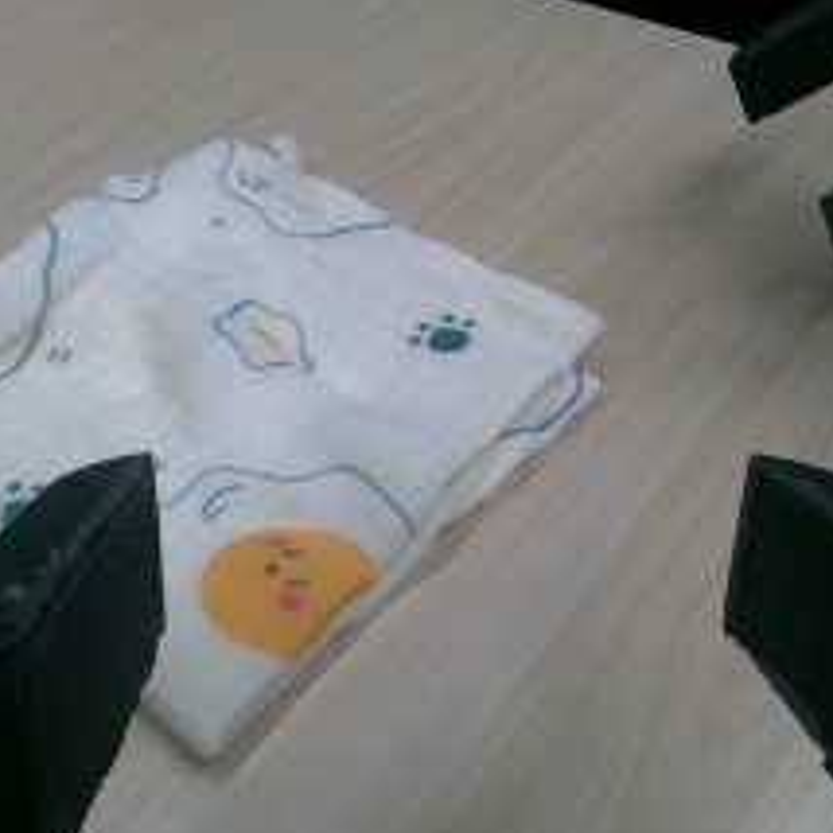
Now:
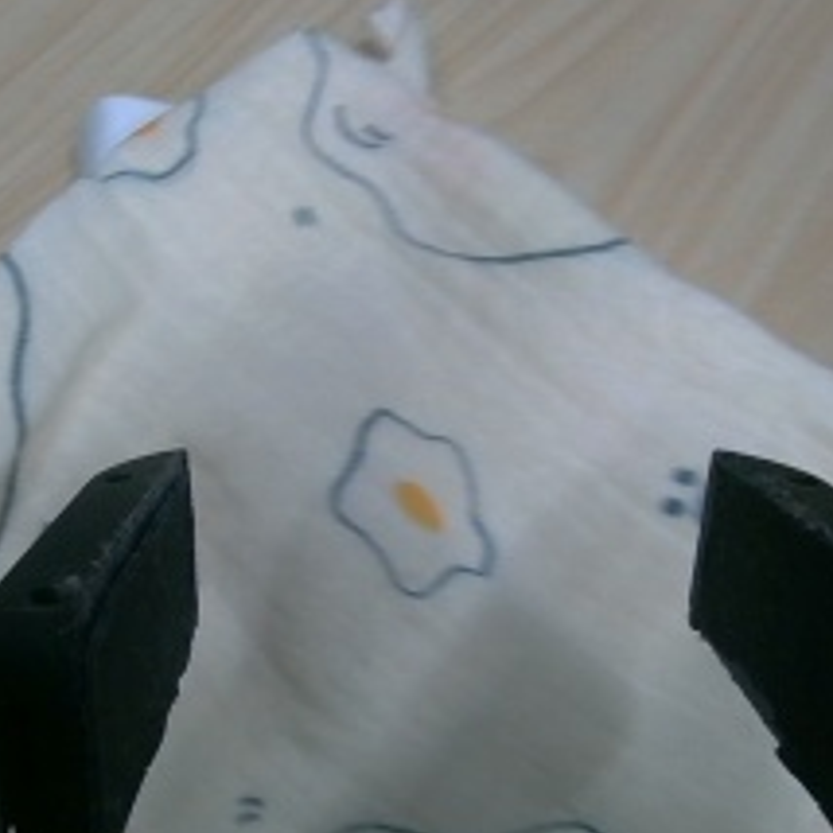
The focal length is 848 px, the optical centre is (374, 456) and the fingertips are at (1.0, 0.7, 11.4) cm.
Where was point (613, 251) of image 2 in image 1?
[388, 225]
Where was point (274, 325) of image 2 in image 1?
[195, 269]
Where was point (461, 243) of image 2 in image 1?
[305, 228]
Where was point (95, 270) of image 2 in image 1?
[95, 234]
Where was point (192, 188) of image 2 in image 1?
[154, 206]
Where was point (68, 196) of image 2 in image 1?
[84, 202]
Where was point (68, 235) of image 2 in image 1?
[83, 218]
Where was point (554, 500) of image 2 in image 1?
[349, 342]
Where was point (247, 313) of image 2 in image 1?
[179, 261]
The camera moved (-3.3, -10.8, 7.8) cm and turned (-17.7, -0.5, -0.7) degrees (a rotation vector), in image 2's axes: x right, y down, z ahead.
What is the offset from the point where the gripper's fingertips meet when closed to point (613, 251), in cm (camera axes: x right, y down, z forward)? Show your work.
Match in image 1: (388, 225)
Lens distortion: small
With the camera's turn undone = (388, 225) rotated by (17.7, 0.5, 0.7) degrees = (403, -93)
Parallax in y = -93 − 251 = -344 px
Pixels from centre = -93 − 456 = -549 px
Depth = (focal length × move down − pixels from centre × move ahead) ÷ parallax = (848 × (-10.8) − (-549) × 7.8) ÷ (-344) = (-9158.4 − (-4282.2)) ÷ (-344) = -4876.2 ÷ (-344) = 14.2 cm
Right of the camera = (x − centre x) × depth ÷ focal length = (613 − 374) × 14.2 ÷ 848 = 4.0 cm
Down from the camera = (y − centre y) × depth ÷ focal length = (251 − 456) × 14.2 ÷ 848 = -3.4 cm
From the fingertips = (right, down, depth) − fingertips = (4.0, -3.4, 14.2) − (1.0, 0.7, 11.4) = (3.0, -4.1, 2.8) cm
Between the fingers? no
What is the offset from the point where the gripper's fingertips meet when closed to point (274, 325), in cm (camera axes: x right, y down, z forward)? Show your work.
Match in image 1: (195, 269)
Lens distortion: small
With the camera's turn undone = (195, 269) rotated by (17.7, 0.5, 0.7) degrees = (184, -38)
Parallax in y = -38 − 325 = -363 px
Pixels from centre = -38 − 456 = -494 px
Depth = (focal length × move down − pixels from centre × move ahead) ÷ parallax = (848 × (-10.8) − (-494) × 7.8) ÷ (-363) = (-9158.4 − (-3853.2)) ÷ (-363) = -5305.2 ÷ (-363) = 14.6 cm
Right of the camera = (x − centre x) × depth ÷ focal length = (274 − 374) × 14.6 ÷ 848 = -1.7 cm
Down from the camera = (y − centre y) × depth ÷ focal length = (325 − 456) × 14.6 ÷ 848 = -2.3 cm
From the fingertips = (right, down, depth) − fingertips = (-1.7, -2.3, 14.6) − (1.0, 0.7, 11.4) = (-2.7, -3.0, 3.2) cm
Between the fingers? no
